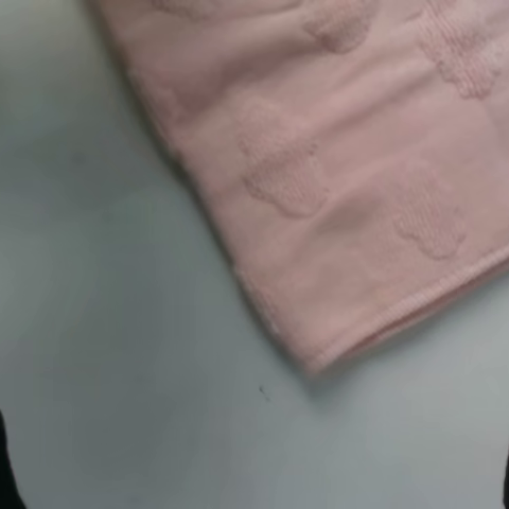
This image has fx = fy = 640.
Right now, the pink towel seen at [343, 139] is 15.3 cm from the gripper tips.
